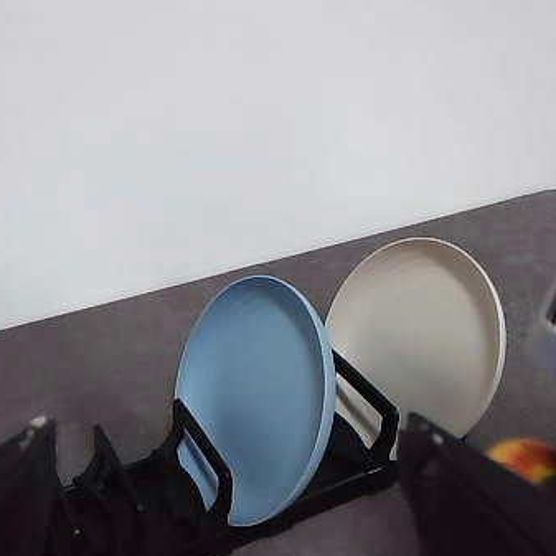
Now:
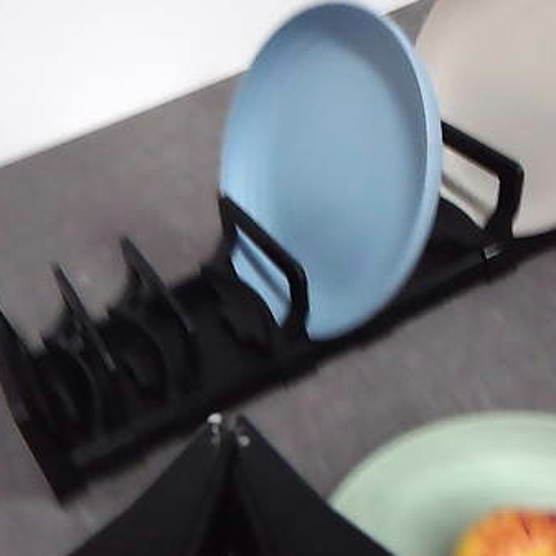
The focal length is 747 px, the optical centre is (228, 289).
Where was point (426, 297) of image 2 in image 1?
[321, 500]
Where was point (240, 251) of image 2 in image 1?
[184, 444]
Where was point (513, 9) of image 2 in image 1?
[405, 289]
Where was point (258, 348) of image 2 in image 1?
[188, 528]
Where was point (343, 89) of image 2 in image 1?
[275, 340]
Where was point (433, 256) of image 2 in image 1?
[329, 468]
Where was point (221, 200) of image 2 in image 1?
[175, 401]
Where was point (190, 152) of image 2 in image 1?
[154, 344]
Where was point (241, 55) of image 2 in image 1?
[203, 264]
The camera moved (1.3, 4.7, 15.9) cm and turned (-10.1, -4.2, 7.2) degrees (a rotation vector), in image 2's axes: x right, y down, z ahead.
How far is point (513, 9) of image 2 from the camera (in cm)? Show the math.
Same point in image 1: (405, 289)
Lens distortion: small
Without the rotation = (405, 289) rotated by (10.1, 4.2, -7.2) degrees = (458, 128)
Shift in y = 128 − 9 = 119 px
Pixels from centre = 128 − 289 = -161 px
Depth = (focal length × move down − pixels from centre × move ahead) / shift = (747 × 4.7 − (-161) × 15.9) / 119 = (3510.9 − (-2559.9)) / 119 = 6070.8 / 119 = 51.0 cm
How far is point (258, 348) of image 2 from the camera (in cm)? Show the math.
Same point in image 1: (188, 528)
Lens distortion: small
Without the rotation = (188, 528) rotated by (10.1, 4.2, -7.2) degrees = (264, 389)
Shift in y = 389 − 348 = 41 px
Pixels from centre = 389 − 289 = 100 px
Depth = (focal length × move down − pixels from centre × move ahead) / shift = (747 × 4.7 − 100 × 15.9) / 41 = (3510.9 − 1590) / 41 = 1920.9 / 41 = 46.9 cm
